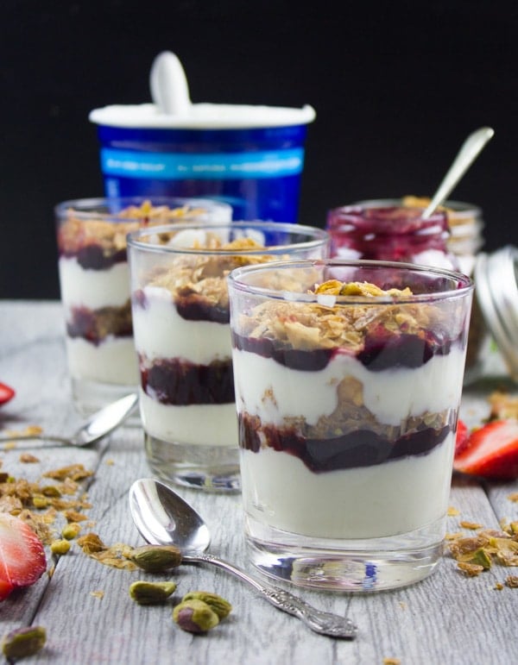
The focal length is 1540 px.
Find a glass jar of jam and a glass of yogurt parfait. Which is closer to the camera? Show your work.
Glass jar of jam: pixel (391, 235), depth ~ 69.9 cm
Glass of yogurt parfait: pixel (348, 417), depth ~ 51.3 cm
Comparison: 51.3 < 69.9
Answer: glass of yogurt parfait
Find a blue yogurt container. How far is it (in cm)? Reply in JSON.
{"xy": [207, 155], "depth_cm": 74.2}
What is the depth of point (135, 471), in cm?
64.3
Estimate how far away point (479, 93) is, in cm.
96.4
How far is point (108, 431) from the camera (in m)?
0.67
